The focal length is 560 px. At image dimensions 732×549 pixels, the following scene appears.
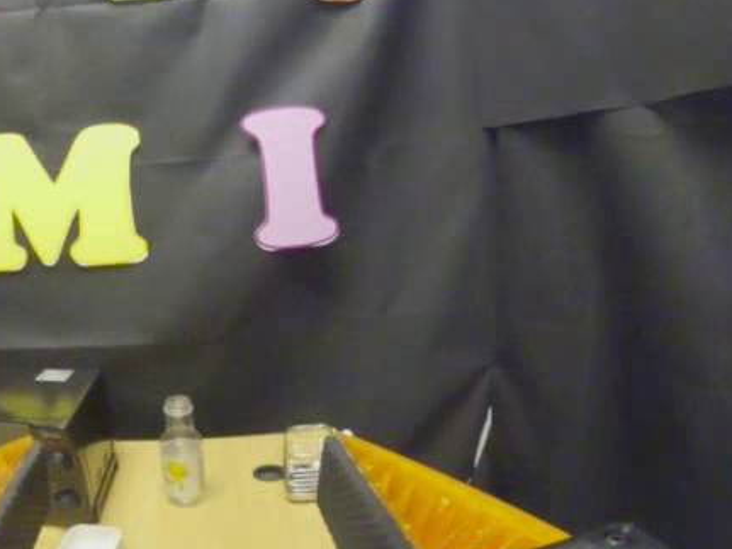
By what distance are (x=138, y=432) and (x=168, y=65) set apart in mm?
847

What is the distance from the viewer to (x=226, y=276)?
39.75 inches

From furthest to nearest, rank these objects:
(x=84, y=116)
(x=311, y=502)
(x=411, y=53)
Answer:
(x=411, y=53) > (x=84, y=116) > (x=311, y=502)

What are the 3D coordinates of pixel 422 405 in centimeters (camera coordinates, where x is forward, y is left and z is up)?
(115.9, -13.6, -31.6)

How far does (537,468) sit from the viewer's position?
1.008 m

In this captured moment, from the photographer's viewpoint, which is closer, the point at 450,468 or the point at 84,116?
the point at 84,116

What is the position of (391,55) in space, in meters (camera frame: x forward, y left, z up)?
(1.057, -0.081, 0.502)

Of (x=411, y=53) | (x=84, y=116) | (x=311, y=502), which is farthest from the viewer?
(x=411, y=53)

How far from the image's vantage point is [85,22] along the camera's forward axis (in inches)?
34.64

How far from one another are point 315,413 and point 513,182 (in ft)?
2.166

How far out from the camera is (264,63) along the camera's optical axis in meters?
0.995

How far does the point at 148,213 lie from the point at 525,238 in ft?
2.422

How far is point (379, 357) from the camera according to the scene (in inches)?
43.94

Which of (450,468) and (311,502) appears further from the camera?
(450,468)

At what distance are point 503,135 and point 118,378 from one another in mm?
954

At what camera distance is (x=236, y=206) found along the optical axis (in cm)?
100.3

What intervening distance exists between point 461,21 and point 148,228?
845mm

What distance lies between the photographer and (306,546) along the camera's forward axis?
632mm

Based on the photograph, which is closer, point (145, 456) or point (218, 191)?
point (145, 456)

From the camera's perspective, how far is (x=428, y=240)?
1115mm

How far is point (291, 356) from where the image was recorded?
41.94 inches

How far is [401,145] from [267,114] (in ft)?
0.922

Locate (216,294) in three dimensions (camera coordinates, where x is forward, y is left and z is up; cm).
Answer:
(100.8, 28.1, -4.5)
